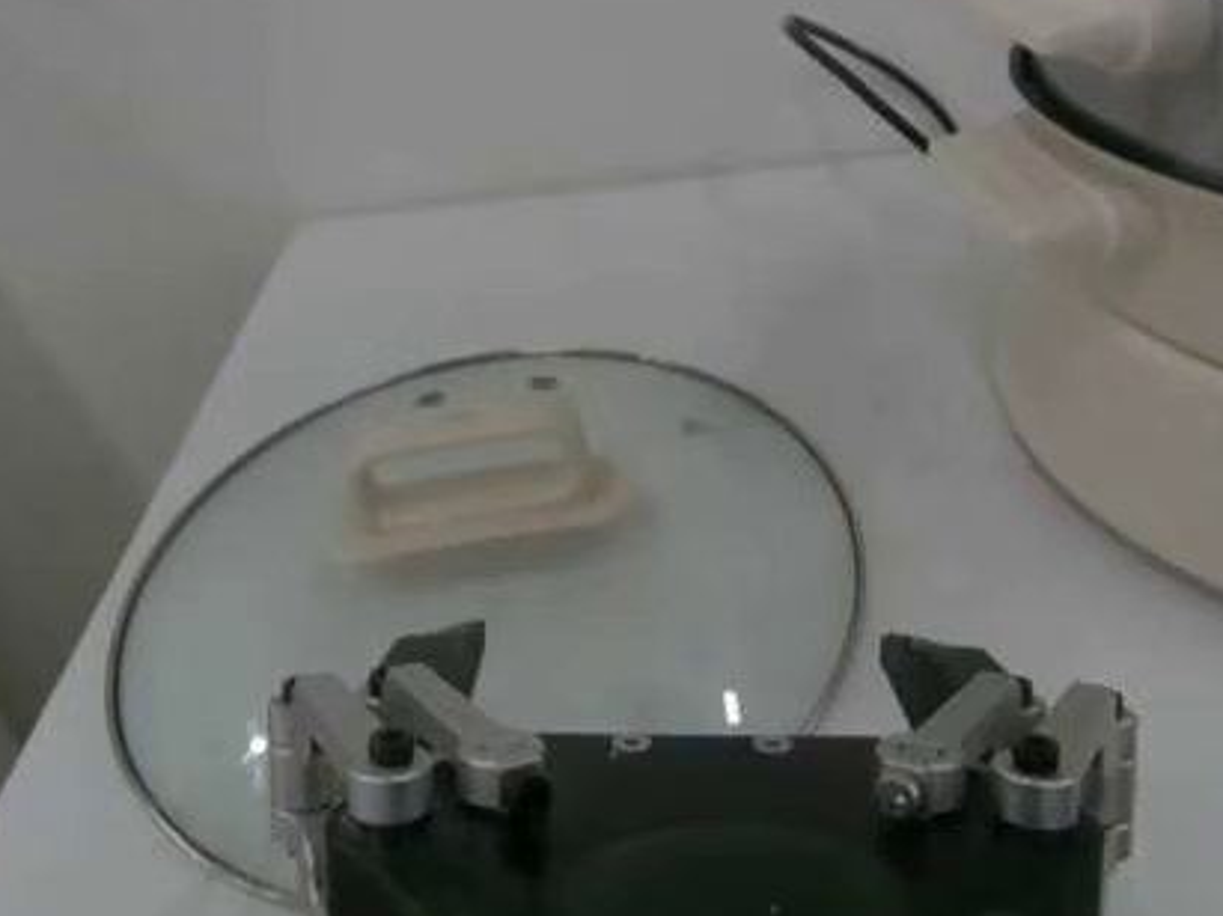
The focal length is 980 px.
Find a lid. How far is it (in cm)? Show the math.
Location: (578, 501)
Edge pixels: (109, 707), (833, 482)
Apparent size = √((833 − 109)² + (707 − 482)²) = 758 px
Real size ≈ 28.4 cm
Depth = focal length × real size / apparent size = 980 × 28.4 / 758 = 36.7 cm
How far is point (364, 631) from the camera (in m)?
0.36
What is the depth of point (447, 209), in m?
0.64
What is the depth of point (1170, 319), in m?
0.31
